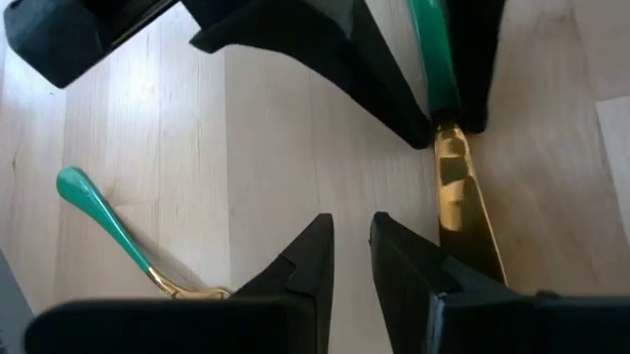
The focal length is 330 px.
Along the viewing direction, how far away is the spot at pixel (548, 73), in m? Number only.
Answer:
0.104
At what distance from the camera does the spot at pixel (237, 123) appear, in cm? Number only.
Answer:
16.0
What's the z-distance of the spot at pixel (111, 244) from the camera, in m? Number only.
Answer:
0.189
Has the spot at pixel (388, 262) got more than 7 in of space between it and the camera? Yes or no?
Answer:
No
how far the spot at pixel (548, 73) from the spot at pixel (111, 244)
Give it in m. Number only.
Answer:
0.219
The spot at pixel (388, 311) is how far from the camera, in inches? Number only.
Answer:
3.4
